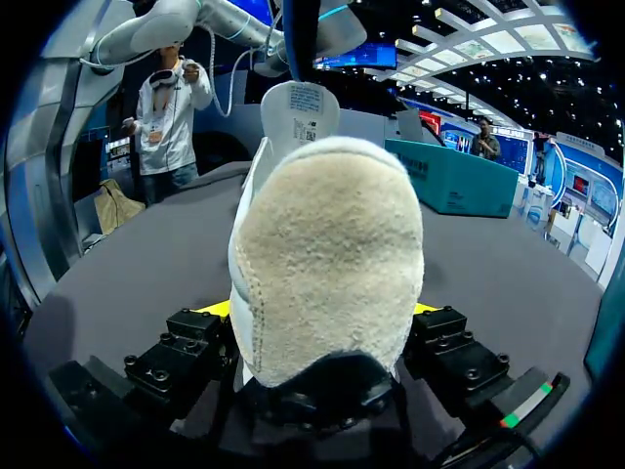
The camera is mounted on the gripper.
From the camera's viewpoint, is pixel [451, 165] closer in than pixel [210, 194]? -> Yes
From the camera's viewpoint, is pixel [222, 275] closer in than pixel [404, 91]? -> Yes
From the camera's viewpoint, is pixel [434, 211] closer in than pixel [461, 270]? -> No
From pixel [222, 275], how far is pixel [179, 294]? -> Approx. 0.048 meters
is pixel [179, 294] further away than 0.3 meters from cam -> No
